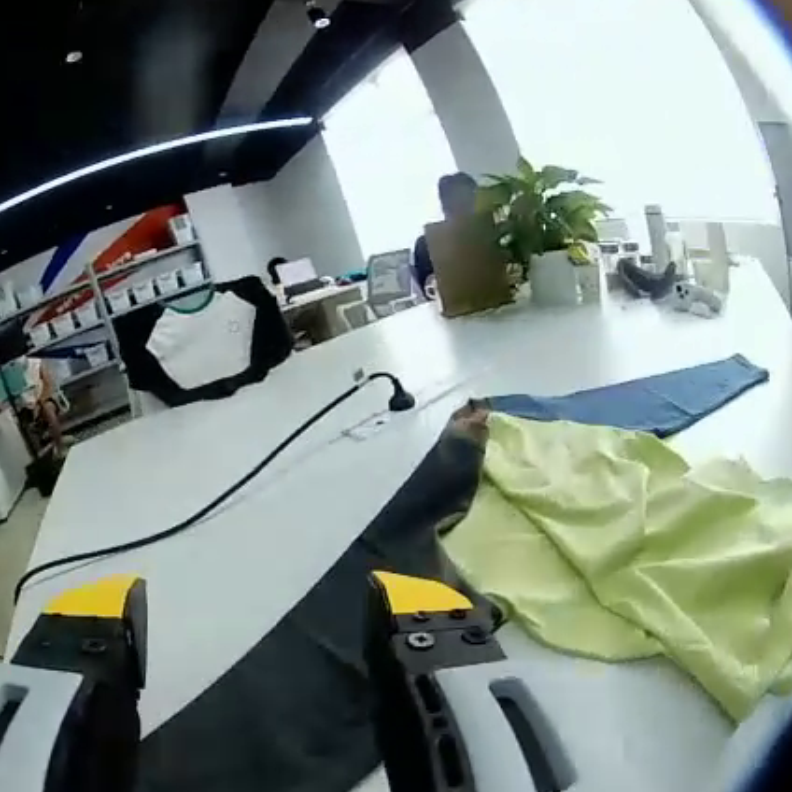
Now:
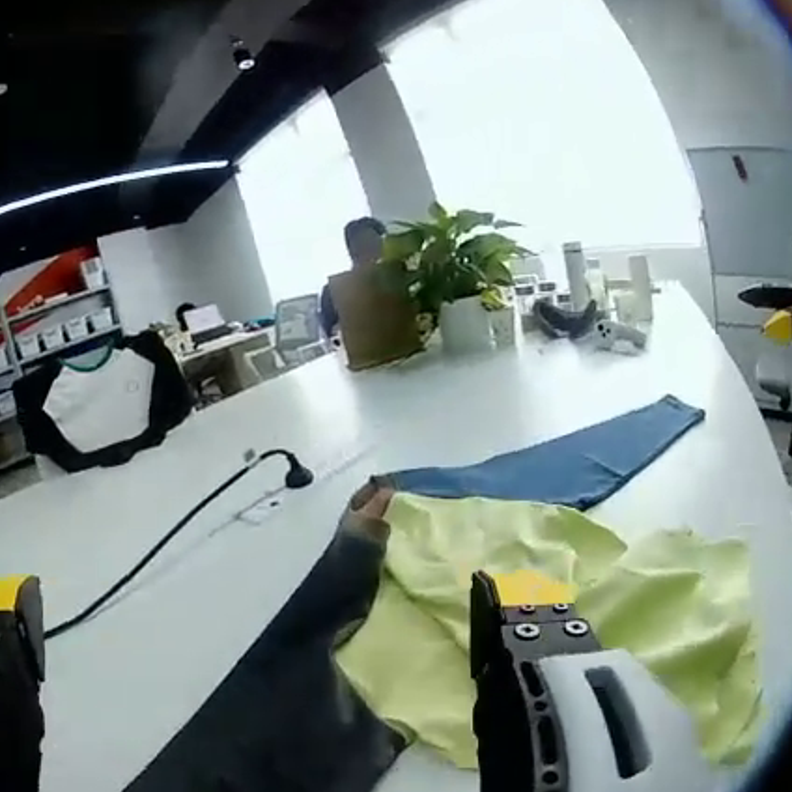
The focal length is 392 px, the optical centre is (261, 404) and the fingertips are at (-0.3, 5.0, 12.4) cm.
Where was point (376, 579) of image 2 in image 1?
[476, 480]
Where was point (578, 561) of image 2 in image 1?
[650, 474]
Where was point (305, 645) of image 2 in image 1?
[414, 530]
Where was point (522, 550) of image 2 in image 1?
[603, 461]
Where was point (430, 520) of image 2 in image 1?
[522, 435]
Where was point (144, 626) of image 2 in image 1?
[254, 526]
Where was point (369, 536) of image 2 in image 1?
[473, 439]
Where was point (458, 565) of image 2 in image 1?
[548, 470]
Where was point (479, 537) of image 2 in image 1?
[564, 451]
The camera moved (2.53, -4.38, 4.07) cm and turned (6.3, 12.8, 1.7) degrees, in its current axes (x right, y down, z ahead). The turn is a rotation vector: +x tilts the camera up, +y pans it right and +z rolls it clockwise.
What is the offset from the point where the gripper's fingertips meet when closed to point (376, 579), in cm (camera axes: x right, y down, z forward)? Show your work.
Match in image 1: (476, 480)
Lens distortion: too large to triangulate
Depth by eye ≈ 26.2 cm
Right of the camera ≈ 8.6 cm
Down from the camera ≈ 13.0 cm
From the fingertips = (right, down, depth) - fingertips = (8.6, 13.0, 26.2) - (-0.3, 5.0, 12.4) = (8.9, 8.0, 13.8) cm
Would the fingertips close on that exact spot? no
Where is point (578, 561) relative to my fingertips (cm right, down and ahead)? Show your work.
Match in image 1: (650, 474)
Lens distortion: too large to triangulate
Depth by eye ≈ 19.8 cm
Right of the camera ≈ 23.1 cm
Down from the camera ≈ 11.4 cm
From the fingertips = (right, down, depth) - fingertips = (23.1, 11.4, 19.8) - (-0.3, 5.0, 12.4) = (23.4, 6.4, 7.4) cm
Would the fingertips close on that exact spot? no
